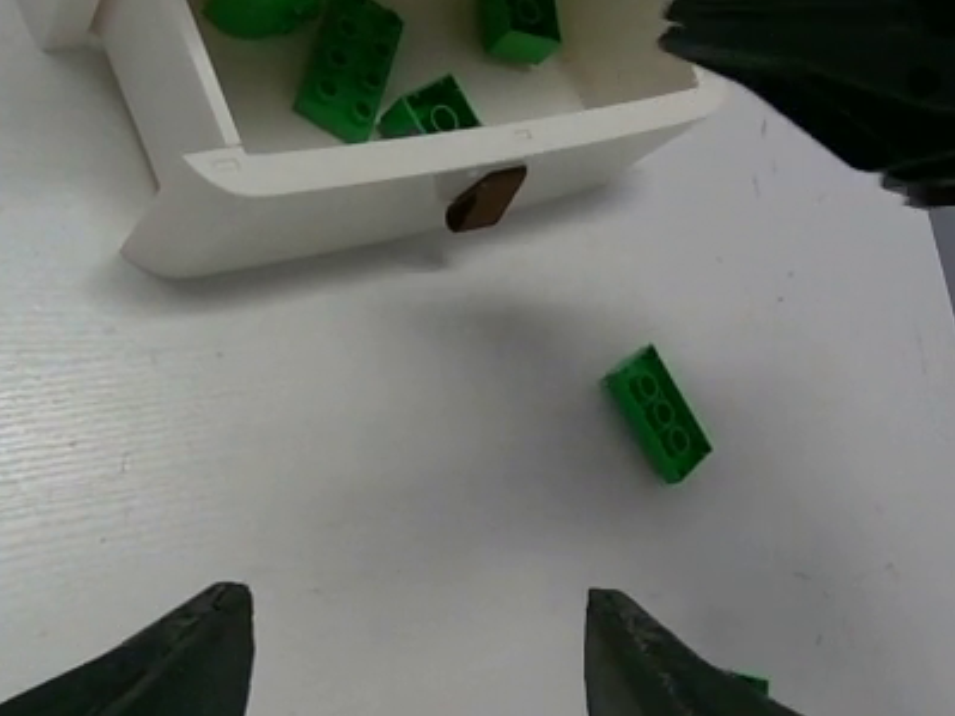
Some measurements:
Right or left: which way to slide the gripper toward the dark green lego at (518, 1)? Right
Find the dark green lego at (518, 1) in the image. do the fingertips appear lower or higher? Lower
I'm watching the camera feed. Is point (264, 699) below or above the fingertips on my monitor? Below
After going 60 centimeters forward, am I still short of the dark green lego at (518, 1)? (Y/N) N
